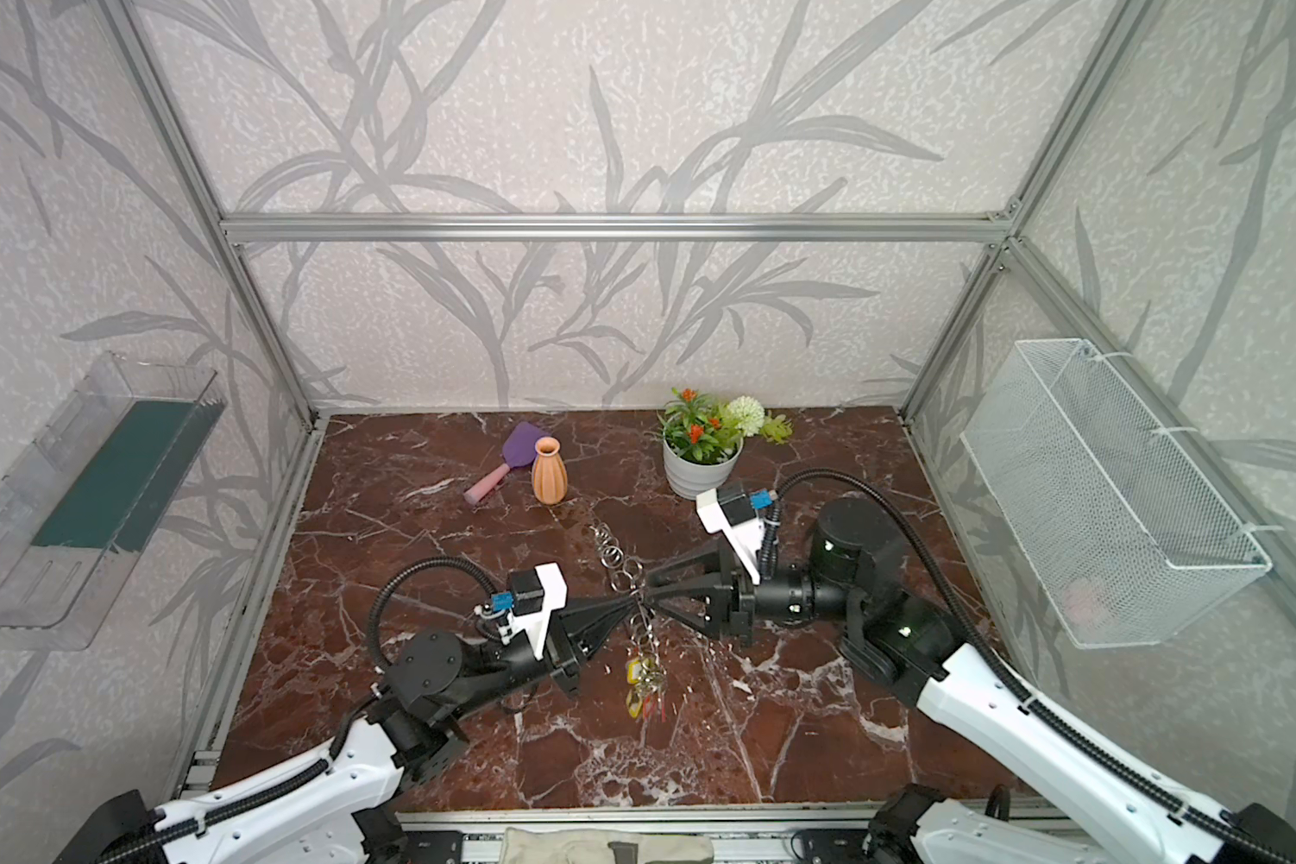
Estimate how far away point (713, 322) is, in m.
1.13
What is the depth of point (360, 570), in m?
1.02
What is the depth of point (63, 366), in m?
0.70
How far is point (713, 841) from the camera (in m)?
0.77
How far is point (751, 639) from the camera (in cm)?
57.6
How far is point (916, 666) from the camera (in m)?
0.51
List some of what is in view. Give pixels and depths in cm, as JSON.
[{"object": "orange ribbed vase", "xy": [550, 479], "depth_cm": 103.4}, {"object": "white pot artificial plant", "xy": [701, 439], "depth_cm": 98.8}]
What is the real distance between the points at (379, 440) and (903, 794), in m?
0.98
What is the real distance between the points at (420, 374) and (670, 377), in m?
0.48
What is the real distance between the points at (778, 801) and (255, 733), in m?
0.69
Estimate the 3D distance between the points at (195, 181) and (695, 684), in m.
0.99
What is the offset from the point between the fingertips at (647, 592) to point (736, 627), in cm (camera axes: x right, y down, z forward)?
7.6, 2.2, -4.8
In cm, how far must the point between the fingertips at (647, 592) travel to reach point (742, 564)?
10.1
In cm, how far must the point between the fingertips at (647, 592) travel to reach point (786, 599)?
13.0
